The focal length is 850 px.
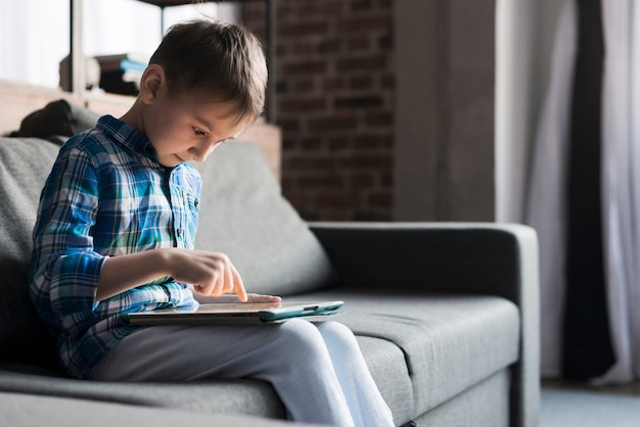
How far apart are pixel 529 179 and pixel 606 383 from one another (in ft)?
2.66

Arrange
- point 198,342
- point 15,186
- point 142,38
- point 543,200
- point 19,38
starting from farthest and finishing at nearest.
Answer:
point 543,200
point 142,38
point 19,38
point 15,186
point 198,342

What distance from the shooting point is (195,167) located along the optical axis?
214 centimetres

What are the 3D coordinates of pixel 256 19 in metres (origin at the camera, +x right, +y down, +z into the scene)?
(-0.28, -0.86, 3.80)

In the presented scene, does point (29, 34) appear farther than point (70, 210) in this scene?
Yes

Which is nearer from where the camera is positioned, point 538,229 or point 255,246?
point 255,246

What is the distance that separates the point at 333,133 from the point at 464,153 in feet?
2.08

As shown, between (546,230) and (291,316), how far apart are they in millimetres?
2204

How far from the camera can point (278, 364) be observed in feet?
3.84

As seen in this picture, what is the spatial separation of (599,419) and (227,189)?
1312 millimetres

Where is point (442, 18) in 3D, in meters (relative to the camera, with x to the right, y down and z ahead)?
(0.48, -0.76, 3.34)

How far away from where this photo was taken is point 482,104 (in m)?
3.23

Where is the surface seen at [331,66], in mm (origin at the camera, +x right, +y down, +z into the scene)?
(50, -626, 3646)

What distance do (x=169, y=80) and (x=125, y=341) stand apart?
40 centimetres

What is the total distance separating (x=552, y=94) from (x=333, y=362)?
7.37 feet

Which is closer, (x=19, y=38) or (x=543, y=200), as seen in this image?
(x=19, y=38)

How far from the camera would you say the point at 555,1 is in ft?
10.7

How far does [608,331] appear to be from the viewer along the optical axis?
10.3 feet

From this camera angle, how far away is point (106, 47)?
8.42ft

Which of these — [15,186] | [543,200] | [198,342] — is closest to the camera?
[198,342]

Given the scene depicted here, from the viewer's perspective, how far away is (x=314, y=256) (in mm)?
2312

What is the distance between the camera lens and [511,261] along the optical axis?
226cm

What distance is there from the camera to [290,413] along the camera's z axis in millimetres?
1162
